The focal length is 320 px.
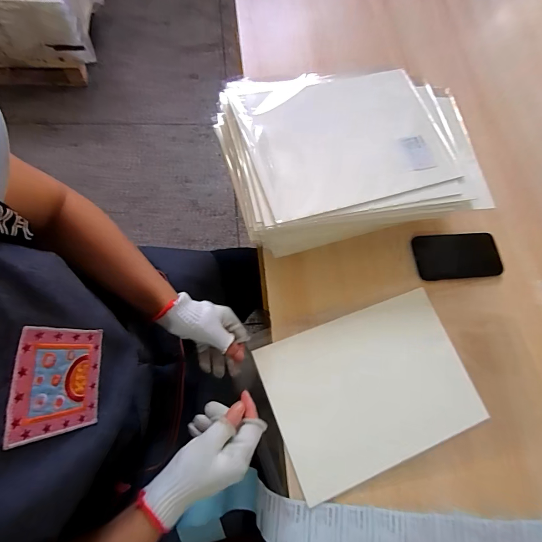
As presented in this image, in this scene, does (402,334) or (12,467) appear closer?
(12,467)

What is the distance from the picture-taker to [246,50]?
2.413 feet

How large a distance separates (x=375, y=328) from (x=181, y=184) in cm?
113.5

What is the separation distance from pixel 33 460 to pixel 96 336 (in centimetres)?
9.9

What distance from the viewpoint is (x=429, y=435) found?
46.6 cm

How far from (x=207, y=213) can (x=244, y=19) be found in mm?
751

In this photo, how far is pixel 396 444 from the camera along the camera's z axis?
0.458m

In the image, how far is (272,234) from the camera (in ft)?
1.427

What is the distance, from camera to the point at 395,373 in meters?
0.495

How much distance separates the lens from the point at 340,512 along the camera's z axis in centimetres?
41.6

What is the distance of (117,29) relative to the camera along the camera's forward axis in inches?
57.85

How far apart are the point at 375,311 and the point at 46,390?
428 millimetres

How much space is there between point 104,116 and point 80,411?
1.524 meters

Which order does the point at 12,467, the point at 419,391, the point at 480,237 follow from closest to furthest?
the point at 12,467 → the point at 419,391 → the point at 480,237

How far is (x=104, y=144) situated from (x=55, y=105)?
0.949ft

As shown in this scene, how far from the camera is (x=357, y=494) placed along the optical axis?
0.425 meters

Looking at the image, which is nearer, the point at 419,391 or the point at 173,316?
the point at 173,316

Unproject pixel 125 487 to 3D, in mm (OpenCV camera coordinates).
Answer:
(-176, 261, 378)

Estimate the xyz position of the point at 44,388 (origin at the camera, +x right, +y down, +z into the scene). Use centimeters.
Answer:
(-16.9, 8.8, 23.1)

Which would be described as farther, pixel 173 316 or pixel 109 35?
pixel 109 35

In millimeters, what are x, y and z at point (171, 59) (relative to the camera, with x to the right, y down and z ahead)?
(-483, -1015, 1549)

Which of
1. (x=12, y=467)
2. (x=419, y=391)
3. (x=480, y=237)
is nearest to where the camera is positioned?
(x=12, y=467)

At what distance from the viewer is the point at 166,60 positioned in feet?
5.042
